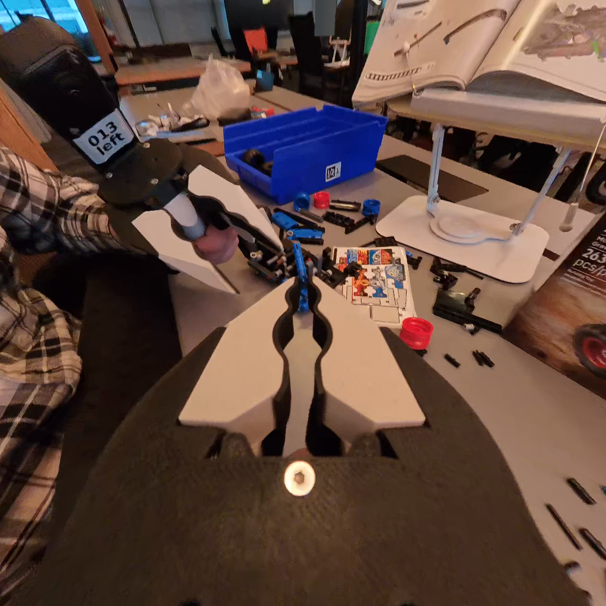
Input: Can you tell how far the surface at x=432, y=186 is from the camera?
(A) 5.2 inches
(B) 9.3 inches
(C) 16.8 inches
(D) 2.9 inches
Output: (C)
Input: Give the depth of the open booklet at x=492, y=43 relative to the camera.
(A) 47.2 inches
(B) 22.6 inches
(C) 10.8 inches
Output: (C)
Input: Please compare the blue bin at x=304, y=154 and the white stand at x=466, y=236 and say which is nearer to the camera.
(A) the blue bin
(B) the white stand
Output: (B)
Input: What distance separates the surface at x=323, y=433 from the camera?
(A) 8.7 inches
(B) 4.1 inches
Output: (A)
Input: Give the depth of the sticker sheet at x=374, y=276 relative to the camera.
(A) 13.9 inches
(B) 63.8 inches
(C) 29.8 inches
(D) 6.5 inches
Output: (A)
Input: is the surface at x=181, y=38 behind the red wheel hub at x=414, y=331 depth-wise
(A) Yes
(B) No
Output: (A)
